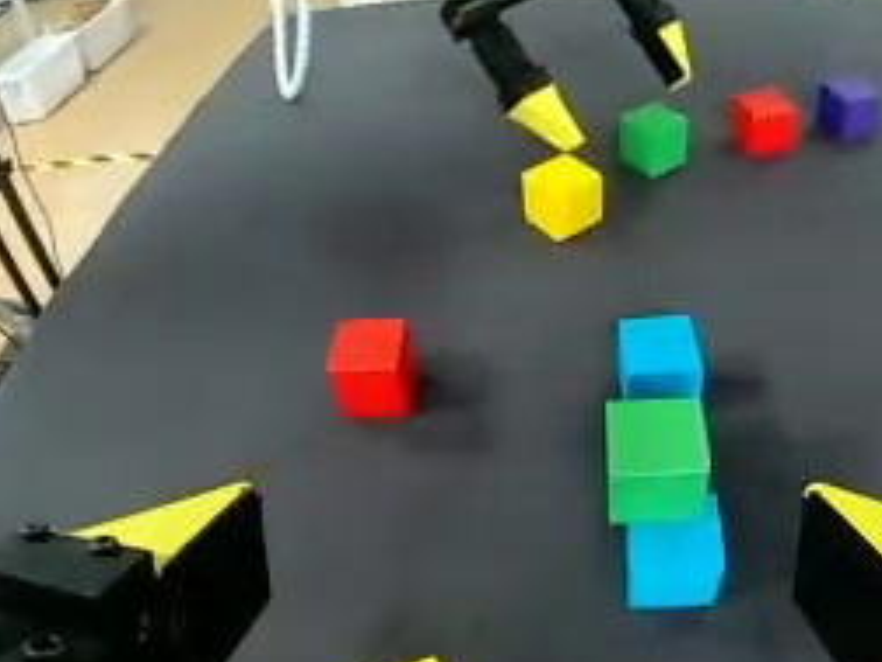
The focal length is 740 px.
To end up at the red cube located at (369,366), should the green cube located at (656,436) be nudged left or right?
left
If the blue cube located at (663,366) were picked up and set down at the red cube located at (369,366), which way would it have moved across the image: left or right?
left
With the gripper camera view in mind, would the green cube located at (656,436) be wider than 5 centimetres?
No.
